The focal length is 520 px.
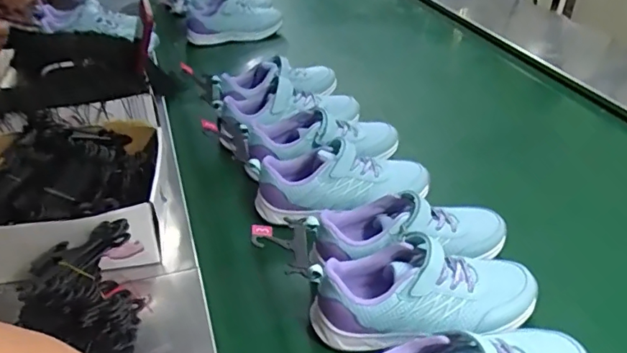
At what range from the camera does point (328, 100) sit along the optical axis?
0.87 meters

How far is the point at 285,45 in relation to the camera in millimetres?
1152

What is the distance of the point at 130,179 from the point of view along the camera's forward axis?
640mm

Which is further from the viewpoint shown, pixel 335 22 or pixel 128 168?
pixel 335 22

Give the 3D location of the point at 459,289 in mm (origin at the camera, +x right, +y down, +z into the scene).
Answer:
(150, 116, 529)

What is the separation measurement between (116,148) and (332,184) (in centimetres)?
28.0

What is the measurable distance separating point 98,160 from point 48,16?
2.430ft

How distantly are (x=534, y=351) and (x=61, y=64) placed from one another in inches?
31.24

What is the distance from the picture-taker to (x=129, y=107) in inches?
31.43

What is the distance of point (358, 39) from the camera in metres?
1.27

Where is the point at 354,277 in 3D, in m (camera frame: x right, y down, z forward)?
(0.046, 0.112, 0.574)

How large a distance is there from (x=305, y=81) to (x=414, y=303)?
0.53m

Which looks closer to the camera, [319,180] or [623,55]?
[319,180]

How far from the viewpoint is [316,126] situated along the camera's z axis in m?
0.74

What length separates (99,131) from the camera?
2.153 feet

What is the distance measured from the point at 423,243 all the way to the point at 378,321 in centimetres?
9.6

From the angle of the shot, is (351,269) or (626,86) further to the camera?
(626,86)

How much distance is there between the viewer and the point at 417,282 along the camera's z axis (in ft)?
1.68

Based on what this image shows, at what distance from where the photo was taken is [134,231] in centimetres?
56.6

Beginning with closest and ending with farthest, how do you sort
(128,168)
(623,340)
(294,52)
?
(128,168)
(623,340)
(294,52)

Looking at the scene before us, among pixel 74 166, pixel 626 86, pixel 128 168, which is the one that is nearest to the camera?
pixel 74 166

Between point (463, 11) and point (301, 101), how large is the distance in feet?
4.00

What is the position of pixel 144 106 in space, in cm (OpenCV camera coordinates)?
(-26.3, -10.8, 80.7)
